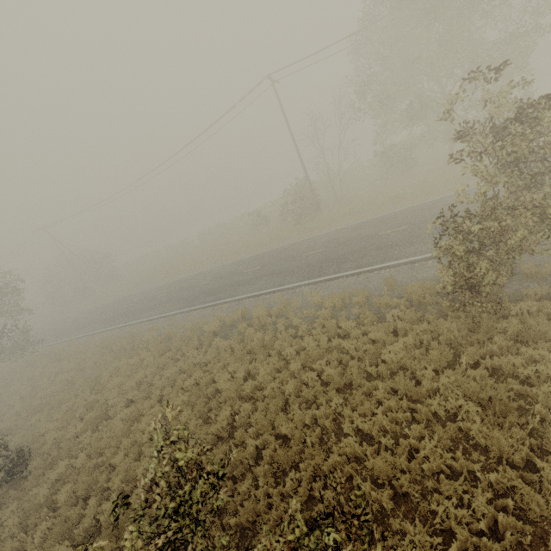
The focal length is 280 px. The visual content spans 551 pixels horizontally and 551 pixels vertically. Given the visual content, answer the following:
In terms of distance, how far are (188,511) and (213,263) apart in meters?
25.7

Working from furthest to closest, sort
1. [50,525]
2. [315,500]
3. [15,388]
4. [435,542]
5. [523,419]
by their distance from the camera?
[15,388], [50,525], [315,500], [523,419], [435,542]

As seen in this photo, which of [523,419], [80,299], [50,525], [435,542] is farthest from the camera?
[80,299]

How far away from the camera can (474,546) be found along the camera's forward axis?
15.3 feet

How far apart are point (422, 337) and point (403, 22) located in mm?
19261

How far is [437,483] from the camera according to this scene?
5.57 metres

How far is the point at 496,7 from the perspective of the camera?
14.6 metres

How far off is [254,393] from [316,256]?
31.6ft

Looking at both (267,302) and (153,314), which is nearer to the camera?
(267,302)

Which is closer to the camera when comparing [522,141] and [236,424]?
[522,141]

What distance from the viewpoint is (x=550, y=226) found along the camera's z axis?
283 inches

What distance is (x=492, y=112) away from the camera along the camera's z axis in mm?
7051

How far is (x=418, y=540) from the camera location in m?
5.00

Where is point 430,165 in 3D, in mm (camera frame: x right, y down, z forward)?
(13300, -9394, 23578)

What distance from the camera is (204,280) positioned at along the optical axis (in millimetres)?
23453

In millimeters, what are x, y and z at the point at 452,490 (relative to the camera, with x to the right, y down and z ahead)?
(3239, 3932, 5043)

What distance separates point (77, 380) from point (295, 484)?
16888mm

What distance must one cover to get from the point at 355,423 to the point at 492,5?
2213 cm

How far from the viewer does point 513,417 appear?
5629mm

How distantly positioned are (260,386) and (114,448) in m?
5.90

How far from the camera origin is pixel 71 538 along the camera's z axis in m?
7.94

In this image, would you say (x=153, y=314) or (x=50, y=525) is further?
(x=153, y=314)

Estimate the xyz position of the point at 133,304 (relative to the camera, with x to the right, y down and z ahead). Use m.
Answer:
(-13.76, 2.80, 26.77)
